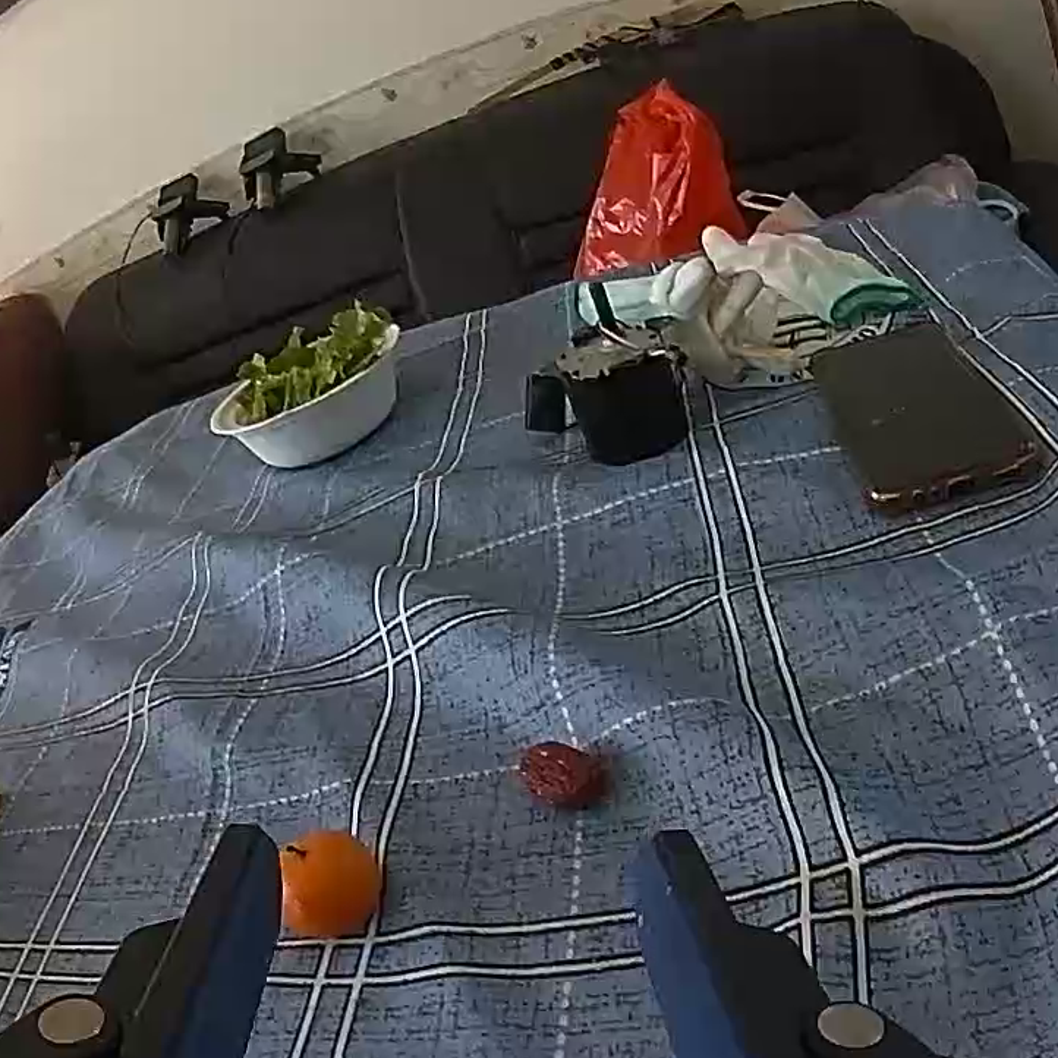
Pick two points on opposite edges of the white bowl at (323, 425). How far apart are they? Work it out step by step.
True size: about 11.9 cm
Edges: (237, 440), (396, 375)
Apparent size = sqrt((396 - 237)^2 + (440 - 375)^2) = 172 px
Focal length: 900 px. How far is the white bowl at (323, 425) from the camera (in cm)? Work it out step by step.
Distance = focal length * true size / apparent size = 900 * 11.9 / 172 = 62.3 cm
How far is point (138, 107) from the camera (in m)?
1.628
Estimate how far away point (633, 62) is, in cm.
135.9
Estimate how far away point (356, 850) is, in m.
0.288
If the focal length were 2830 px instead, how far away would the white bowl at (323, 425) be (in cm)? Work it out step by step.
Distance = focal length * true size / apparent size = 2830 * 11.9 / 172 = 195.8 cm
